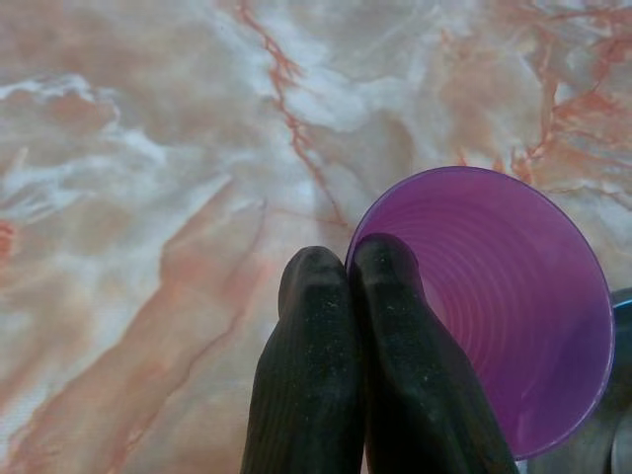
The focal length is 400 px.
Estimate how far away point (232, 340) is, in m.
0.177
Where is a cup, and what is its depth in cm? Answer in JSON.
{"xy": [513, 325], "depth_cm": 13.5}
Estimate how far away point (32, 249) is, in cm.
18.3
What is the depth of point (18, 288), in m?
0.174
